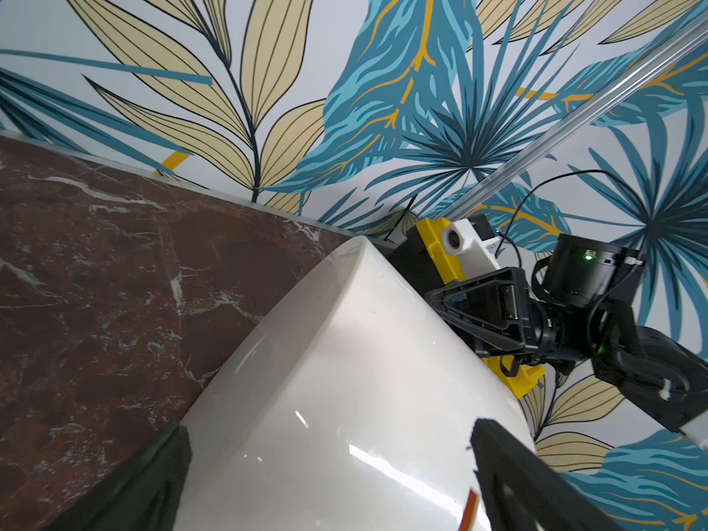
- If I'm looking through this camera, how far away is the marble at pixel (x=93, y=282) in inches?
- 11.9 inches
- how much left or right till im lined up with the marble at pixel (x=93, y=282)
(in inches)
- left by 9.5 inches
